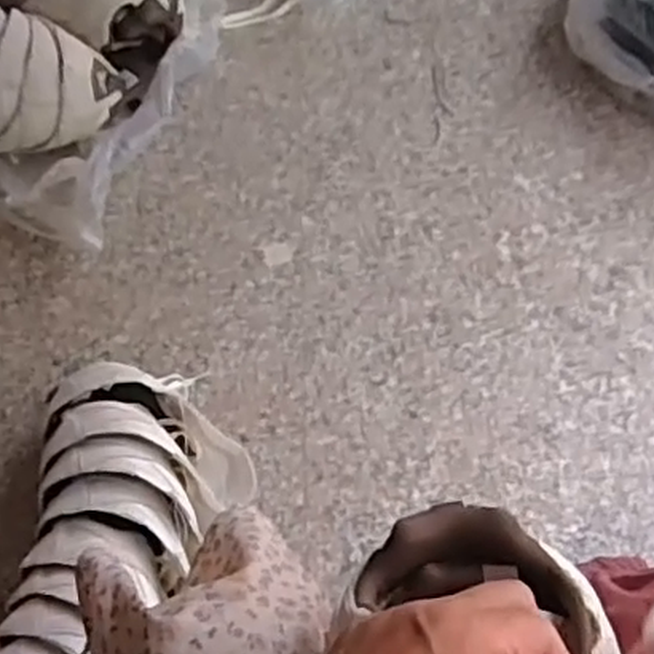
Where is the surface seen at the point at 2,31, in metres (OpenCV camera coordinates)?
(-0.348, -0.309, 0.989)

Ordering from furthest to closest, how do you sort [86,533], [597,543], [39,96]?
[39,96], [597,543], [86,533]

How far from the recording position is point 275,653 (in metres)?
0.393

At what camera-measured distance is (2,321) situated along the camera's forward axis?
38.40 inches

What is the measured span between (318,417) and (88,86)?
0.460 m

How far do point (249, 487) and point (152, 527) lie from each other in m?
0.137

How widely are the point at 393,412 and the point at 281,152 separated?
0.360 metres

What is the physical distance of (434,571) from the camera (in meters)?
0.397

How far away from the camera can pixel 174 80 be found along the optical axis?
3.641 ft

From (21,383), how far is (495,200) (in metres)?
0.557

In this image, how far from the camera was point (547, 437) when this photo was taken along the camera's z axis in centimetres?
87.8

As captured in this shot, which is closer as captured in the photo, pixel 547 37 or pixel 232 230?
pixel 232 230

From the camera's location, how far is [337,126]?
109.5 centimetres

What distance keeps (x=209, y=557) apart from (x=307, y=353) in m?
0.457

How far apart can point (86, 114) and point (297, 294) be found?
322 millimetres

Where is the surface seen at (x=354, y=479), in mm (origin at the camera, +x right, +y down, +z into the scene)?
(27, 152, 865)

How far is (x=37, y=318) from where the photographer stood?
97.8 centimetres

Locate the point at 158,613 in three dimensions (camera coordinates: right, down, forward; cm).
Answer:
(-8.0, 13.7, 40.3)

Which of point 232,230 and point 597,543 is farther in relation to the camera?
point 232,230

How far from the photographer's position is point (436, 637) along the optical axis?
0.293 m

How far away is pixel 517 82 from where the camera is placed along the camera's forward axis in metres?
1.107

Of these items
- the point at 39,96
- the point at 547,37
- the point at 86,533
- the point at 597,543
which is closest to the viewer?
the point at 86,533
